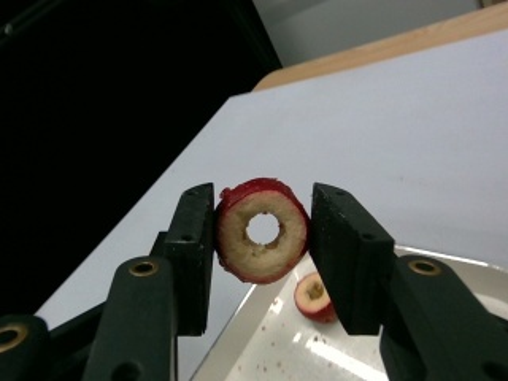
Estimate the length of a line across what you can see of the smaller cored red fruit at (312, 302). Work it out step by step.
Real size: about 2.8 cm
Opposite edges: (302, 278), (322, 323)
Size in pixels = sqrt((322 - 302)^2 + (323 - 278)^2) = 49 px
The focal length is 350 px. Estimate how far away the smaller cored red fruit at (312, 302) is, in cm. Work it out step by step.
Distance = focal length * real size / size in pixels = 350 * 2.8 / 49 = 20.0 cm
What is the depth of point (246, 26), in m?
1.447
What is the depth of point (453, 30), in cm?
36.3
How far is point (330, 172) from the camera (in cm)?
29.9
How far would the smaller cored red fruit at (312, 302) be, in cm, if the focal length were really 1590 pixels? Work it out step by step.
Distance = focal length * real size / size in pixels = 1590 * 2.8 / 49 = 90.9 cm
